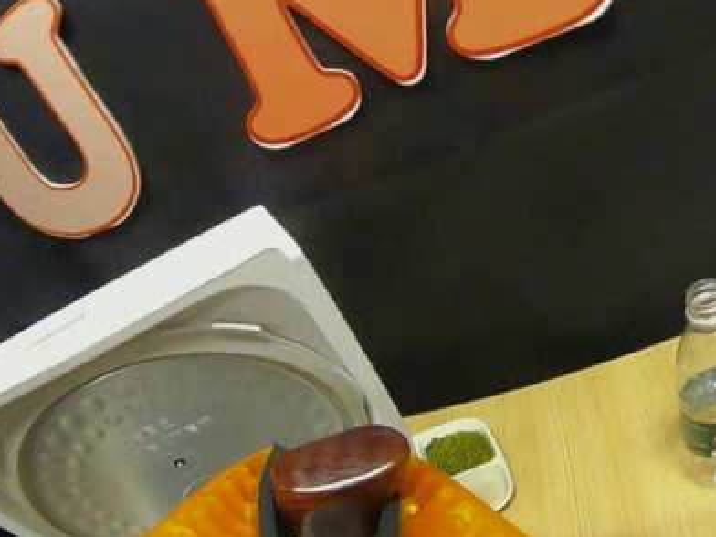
depth reading for the wooden spoon at [336, 475] - 11.9 cm
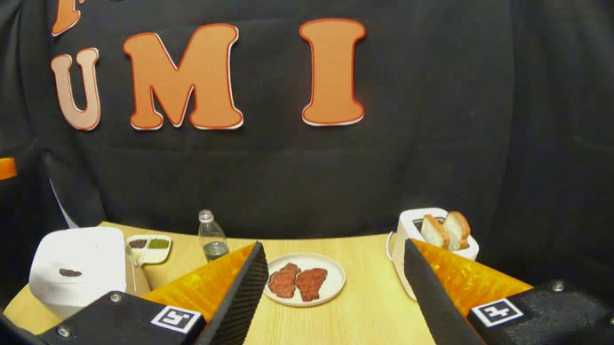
depth reading for the wooden table at [370, 327] - 45.8 cm
